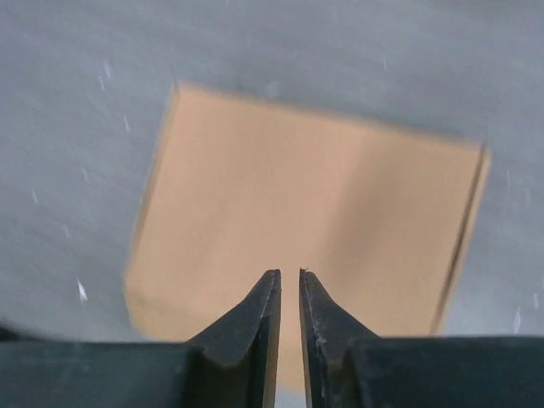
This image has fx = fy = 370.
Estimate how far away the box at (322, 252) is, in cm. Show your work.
Real span: about 26.2 cm
Endpoints: (141, 213), (455, 282)
Apparent span = sqrt((455 - 141)^2 + (282 - 213)^2) = 321 px
Distance from the camera = focal length * real span / apparent span = 370 * 26.2 / 321 = 30.2 cm
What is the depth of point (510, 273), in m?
0.323
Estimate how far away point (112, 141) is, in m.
0.398
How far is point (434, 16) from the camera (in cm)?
34.0
